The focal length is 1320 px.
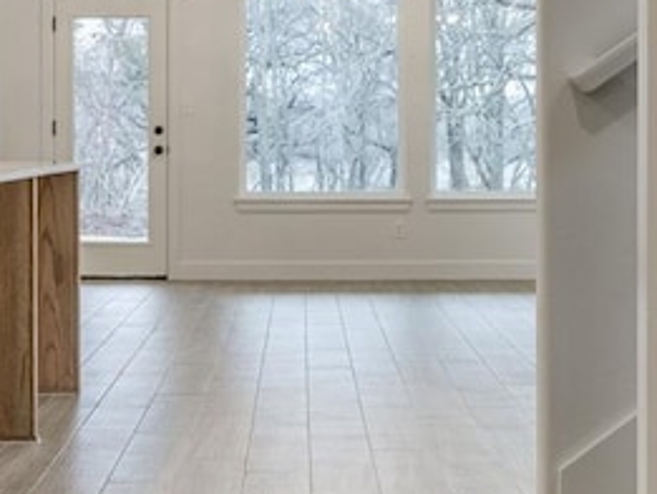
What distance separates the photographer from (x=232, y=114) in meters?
9.43

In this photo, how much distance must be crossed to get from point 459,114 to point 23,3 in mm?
3239

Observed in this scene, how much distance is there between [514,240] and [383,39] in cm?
173

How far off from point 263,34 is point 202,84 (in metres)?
0.58

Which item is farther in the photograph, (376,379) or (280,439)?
(376,379)

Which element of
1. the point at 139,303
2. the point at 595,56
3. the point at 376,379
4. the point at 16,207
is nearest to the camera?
the point at 595,56

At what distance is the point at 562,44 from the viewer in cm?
266

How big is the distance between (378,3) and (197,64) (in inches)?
54.4

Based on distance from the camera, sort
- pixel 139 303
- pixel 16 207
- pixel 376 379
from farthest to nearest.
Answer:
pixel 139 303 > pixel 376 379 > pixel 16 207

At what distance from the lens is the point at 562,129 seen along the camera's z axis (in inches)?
105

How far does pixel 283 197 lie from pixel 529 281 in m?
1.87

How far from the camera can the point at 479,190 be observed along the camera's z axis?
31.3ft

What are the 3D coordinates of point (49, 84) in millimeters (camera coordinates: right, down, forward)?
(-2009, -1167, 9396)

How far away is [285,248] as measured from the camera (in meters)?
9.54

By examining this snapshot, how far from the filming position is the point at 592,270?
270cm

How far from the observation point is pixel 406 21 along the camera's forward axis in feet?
30.7

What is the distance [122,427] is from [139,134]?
5058mm

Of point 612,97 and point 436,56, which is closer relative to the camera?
point 612,97

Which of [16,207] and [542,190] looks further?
[16,207]

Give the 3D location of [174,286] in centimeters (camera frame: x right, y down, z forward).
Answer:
(-106, 26, 912)

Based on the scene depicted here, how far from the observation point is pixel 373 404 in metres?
5.04

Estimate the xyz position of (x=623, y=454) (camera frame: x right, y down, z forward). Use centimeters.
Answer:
(60, 42, 273)

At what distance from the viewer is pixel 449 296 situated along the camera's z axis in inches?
338
